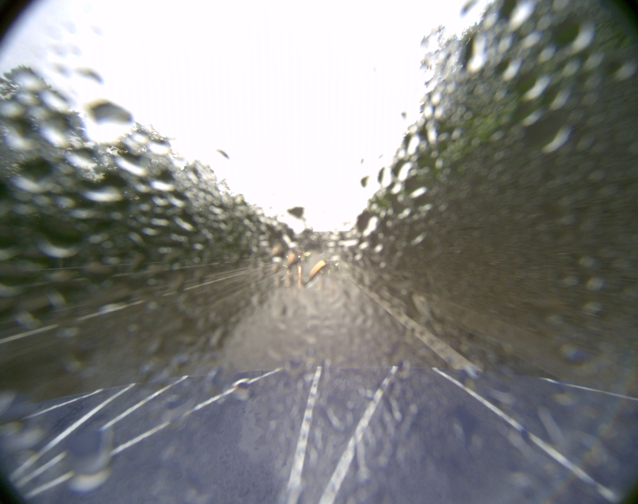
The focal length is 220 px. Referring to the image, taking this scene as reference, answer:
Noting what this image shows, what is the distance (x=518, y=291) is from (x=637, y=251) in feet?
4.79

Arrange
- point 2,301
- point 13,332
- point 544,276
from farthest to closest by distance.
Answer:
point 2,301 > point 13,332 > point 544,276

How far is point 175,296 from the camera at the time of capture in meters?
9.37

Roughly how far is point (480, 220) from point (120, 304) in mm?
11437

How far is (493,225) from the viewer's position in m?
4.86

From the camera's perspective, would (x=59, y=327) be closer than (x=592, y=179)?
No

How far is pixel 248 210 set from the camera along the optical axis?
5705 centimetres

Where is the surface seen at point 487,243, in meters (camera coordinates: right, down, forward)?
(3.65, -0.24, 4.89)

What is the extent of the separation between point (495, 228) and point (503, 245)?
49 centimetres

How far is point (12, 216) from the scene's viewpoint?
12900 millimetres

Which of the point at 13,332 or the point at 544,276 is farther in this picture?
the point at 13,332

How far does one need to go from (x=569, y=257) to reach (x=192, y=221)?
4115 centimetres

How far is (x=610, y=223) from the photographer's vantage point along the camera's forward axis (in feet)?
9.40

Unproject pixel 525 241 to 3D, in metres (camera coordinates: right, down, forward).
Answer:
(3.66, -0.23, 3.99)

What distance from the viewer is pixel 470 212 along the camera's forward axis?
5.80 metres

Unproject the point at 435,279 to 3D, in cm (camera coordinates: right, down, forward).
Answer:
(342, 74, 663)

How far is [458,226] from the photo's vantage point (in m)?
6.20

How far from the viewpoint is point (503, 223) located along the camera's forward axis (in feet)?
15.2

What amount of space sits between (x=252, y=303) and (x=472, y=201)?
7.06 meters

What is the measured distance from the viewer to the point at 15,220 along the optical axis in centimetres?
1490

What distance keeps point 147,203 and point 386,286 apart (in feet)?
116

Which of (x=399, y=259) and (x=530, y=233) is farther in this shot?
(x=399, y=259)

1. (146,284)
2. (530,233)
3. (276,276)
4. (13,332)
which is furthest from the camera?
(276,276)
